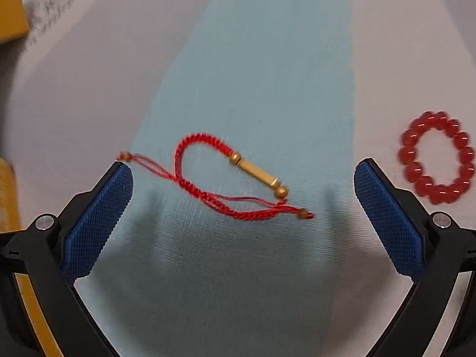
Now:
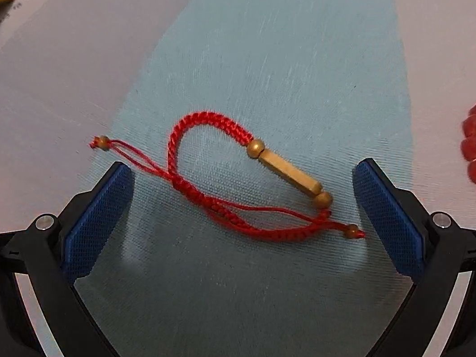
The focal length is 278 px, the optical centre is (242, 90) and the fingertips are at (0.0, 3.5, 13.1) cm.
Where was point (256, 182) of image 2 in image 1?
[237, 181]
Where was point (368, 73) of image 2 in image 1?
[323, 99]
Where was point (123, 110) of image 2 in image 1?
[140, 132]
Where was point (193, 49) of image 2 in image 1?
[189, 84]
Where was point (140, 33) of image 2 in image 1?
[147, 72]
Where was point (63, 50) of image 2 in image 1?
[83, 85]
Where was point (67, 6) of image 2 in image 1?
[80, 45]
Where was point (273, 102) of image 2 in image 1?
[249, 124]
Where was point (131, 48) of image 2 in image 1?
[141, 84]
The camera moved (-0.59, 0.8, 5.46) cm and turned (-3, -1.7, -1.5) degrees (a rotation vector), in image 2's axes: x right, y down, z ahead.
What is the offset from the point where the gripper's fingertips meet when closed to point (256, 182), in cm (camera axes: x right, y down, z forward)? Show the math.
Match in image 1: (237, 181)
Lens distortion: too large to triangulate
Depth by eye ≈ 11.4 cm
Right of the camera = (x - centre x) · depth / focal length = (256 - 242) · 11.4 / 278 = 0.6 cm
Down from the camera = (y - centre y) · depth / focal length = (182 - 90) · 11.4 / 278 = 3.8 cm
Offset = (right, down, depth) - fingertips = (0.6, 3.8, 11.4) - (0.0, 3.5, 13.1) = (0.6, 0.3, -1.7) cm
Would closing now pinch that exact spot? yes
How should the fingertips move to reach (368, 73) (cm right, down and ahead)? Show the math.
Match in image 1: (323, 99)
Lens distortion: too large to triangulate
Depth by eye ≈ 14.6 cm
Right of the camera ≈ 7.2 cm
Down from the camera ≈ -1.0 cm
Offset = (right, down, depth) - fingertips = (7.2, -1.0, 14.6) - (0.0, 3.5, 13.1) = (7.2, -4.5, 1.5) cm
Would closing now pinch that exact spot? no
